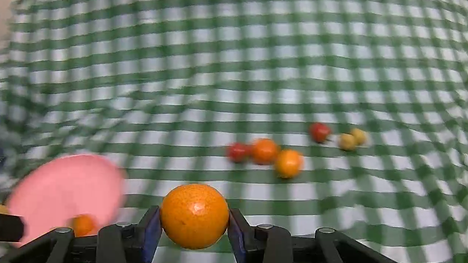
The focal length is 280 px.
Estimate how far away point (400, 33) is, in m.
0.48
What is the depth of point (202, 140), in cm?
47.4
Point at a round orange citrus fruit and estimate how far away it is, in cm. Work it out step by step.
Position in the image: (194, 215)
Opposite edges: (194, 184), (194, 250)
Size in the image = 250 - 184 = 66 px
True size: about 3.3 cm
Depth = focal length * true size / size in the image = 280 * 3.3 / 66 = 14.0 cm
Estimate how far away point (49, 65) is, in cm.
60.5
